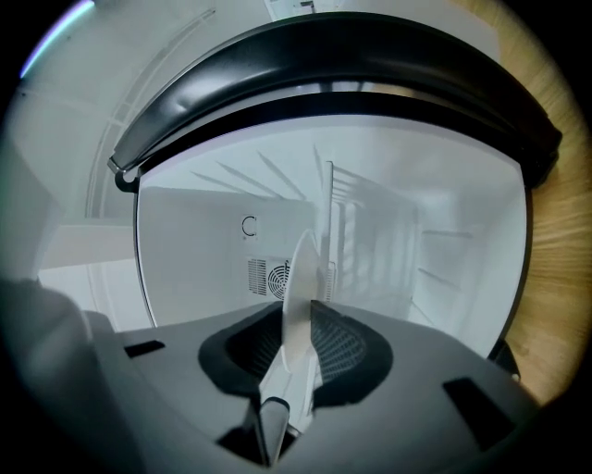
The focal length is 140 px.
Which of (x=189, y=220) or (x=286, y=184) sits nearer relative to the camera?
(x=286, y=184)

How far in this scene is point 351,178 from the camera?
12.8cm

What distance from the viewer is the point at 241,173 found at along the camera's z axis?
5.00 inches

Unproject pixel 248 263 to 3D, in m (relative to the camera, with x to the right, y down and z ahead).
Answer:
(-0.113, 0.066, 0.316)

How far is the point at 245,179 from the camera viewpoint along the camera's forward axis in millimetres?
142

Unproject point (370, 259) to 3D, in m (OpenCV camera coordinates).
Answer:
(0.143, 0.047, 0.249)

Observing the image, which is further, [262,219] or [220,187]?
[262,219]

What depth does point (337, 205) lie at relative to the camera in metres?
0.252

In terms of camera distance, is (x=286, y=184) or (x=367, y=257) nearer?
(x=286, y=184)

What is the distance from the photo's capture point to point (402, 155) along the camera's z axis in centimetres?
7.5

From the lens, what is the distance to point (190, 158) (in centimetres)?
9.1

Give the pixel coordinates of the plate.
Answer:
[301, 274]

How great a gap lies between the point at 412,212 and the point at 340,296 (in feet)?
0.692

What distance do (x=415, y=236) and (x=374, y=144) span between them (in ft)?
0.718

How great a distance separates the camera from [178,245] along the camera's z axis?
0.183 m

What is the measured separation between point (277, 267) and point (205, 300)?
0.163m

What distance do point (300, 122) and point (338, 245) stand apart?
229 millimetres

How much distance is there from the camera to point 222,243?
0.913 feet
